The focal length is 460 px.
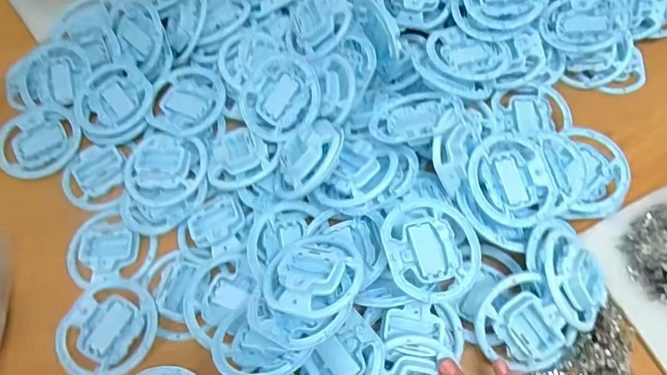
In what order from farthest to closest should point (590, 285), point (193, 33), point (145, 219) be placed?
point (193, 33)
point (145, 219)
point (590, 285)

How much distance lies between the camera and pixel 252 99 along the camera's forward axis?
58.0 centimetres

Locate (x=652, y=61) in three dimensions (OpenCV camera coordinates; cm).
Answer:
(48.0, -19.0, 69.1)

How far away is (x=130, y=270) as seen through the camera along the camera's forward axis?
54.9 cm

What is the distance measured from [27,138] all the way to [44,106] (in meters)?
0.051

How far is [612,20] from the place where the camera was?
2.013ft

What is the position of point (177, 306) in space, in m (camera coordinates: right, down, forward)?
(-0.174, 0.132, 0.510)

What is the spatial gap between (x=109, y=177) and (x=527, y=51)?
56.5 cm

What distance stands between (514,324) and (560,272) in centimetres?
7.3

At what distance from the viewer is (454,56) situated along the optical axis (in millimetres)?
598

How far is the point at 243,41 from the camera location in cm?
60.7

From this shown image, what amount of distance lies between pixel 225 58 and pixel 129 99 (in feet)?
0.468

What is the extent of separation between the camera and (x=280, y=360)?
44.6 cm

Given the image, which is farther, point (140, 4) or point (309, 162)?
point (140, 4)

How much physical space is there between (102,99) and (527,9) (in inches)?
22.81

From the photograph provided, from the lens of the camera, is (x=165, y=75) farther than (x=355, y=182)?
Yes

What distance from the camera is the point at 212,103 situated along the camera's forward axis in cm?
60.4

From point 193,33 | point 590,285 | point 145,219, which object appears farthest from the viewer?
point 193,33

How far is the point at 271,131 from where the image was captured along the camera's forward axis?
573mm

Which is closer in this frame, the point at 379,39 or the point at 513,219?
the point at 513,219

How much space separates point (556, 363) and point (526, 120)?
299mm

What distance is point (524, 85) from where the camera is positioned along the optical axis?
0.616 metres

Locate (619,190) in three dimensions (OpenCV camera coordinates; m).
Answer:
(0.346, 0.004, 0.556)
